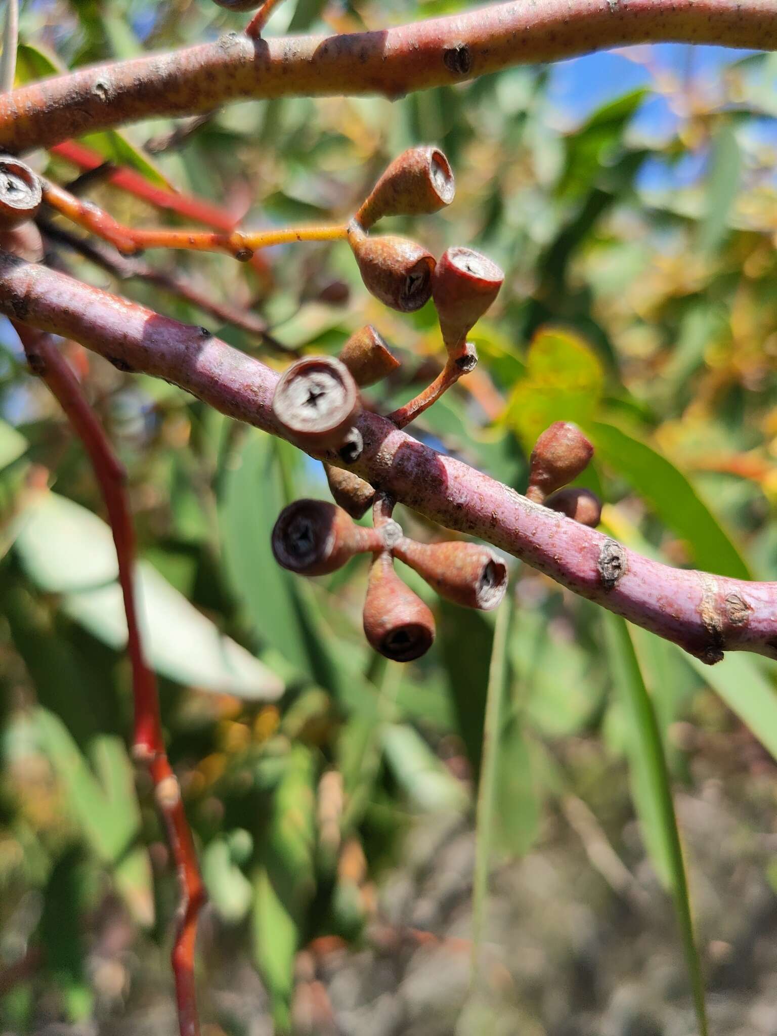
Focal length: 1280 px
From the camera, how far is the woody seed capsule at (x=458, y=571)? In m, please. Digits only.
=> 0.095
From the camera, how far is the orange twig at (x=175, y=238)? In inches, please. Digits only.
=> 4.6
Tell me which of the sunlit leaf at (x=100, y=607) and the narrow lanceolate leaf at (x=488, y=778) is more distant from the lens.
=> sunlit leaf
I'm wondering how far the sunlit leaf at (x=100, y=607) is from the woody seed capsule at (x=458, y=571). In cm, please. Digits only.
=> 13.6
